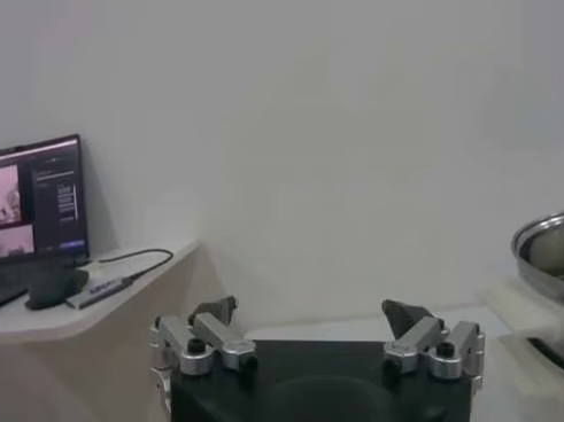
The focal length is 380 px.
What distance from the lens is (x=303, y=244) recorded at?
0.73m

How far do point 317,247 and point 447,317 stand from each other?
0.868 feet

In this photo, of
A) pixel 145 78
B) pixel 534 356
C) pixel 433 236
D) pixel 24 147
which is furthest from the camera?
pixel 24 147

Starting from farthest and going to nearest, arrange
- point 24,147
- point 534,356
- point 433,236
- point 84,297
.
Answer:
point 24,147 → point 433,236 → point 84,297 → point 534,356

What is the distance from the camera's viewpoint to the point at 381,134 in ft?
2.21

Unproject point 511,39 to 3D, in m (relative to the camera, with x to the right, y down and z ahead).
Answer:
(0.378, -0.282, 0.604)

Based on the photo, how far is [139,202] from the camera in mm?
801

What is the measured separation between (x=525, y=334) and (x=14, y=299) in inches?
26.40

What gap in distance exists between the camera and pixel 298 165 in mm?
715

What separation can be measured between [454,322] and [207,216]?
501 millimetres

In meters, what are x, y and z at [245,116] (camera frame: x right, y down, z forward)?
(-0.069, -0.180, 0.724)

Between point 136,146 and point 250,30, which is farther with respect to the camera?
point 136,146

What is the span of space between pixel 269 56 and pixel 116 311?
63.2 centimetres

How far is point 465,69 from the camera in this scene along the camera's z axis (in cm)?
62.6

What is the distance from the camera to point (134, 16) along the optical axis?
2.438 feet

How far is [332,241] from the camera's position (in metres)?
0.72

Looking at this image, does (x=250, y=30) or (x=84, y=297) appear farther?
(x=250, y=30)

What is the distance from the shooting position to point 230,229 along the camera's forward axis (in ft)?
2.51

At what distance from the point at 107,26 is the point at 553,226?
83.2 centimetres

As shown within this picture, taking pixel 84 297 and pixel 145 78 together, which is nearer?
pixel 84 297

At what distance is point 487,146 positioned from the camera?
63.5cm

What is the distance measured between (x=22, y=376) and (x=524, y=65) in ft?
4.15

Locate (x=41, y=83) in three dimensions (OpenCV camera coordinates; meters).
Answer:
(-0.508, -0.271, 0.814)
